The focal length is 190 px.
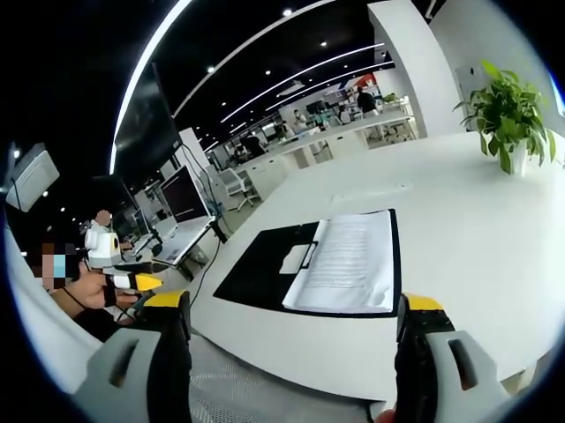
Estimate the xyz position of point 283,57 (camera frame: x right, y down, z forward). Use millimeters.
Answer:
(-141, -3516, 3043)

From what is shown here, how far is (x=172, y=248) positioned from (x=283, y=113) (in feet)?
18.47

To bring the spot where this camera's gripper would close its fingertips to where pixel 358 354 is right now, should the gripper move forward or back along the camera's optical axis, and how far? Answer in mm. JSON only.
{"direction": "forward", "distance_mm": 80}

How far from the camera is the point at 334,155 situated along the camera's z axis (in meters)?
2.46

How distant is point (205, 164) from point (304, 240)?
14.397 ft

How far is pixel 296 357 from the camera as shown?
24.4cm

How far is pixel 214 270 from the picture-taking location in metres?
0.61

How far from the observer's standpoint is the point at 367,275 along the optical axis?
321 mm

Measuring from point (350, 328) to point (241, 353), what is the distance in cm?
21.6

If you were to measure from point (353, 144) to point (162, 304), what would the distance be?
2.60m

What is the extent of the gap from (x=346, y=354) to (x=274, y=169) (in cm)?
282.5

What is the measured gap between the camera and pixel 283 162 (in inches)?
109.94

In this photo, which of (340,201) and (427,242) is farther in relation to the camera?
(340,201)

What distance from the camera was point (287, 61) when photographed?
3265 mm

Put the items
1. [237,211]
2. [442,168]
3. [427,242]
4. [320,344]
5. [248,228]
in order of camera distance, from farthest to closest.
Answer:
[237,211] → [248,228] → [442,168] → [427,242] → [320,344]

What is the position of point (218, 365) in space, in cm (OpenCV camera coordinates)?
(-14.9, 31.3, 27.2)

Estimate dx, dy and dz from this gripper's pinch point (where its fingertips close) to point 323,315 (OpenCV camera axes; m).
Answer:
(0.057, 0.120, 0.176)

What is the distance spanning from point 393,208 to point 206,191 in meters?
3.95

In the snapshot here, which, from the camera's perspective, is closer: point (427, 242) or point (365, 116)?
point (427, 242)

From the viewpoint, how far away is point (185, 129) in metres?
3.98

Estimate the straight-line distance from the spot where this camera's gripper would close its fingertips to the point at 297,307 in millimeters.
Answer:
241

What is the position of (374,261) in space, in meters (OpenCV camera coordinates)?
(0.172, 0.094, 0.344)

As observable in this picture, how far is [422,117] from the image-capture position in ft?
6.22

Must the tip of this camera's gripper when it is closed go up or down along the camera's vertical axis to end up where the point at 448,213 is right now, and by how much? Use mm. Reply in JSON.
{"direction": "up", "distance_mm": 66}

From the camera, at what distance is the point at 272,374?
0.741ft

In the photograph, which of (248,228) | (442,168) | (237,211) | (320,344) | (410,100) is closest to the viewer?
(320,344)

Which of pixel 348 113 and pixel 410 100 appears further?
pixel 348 113
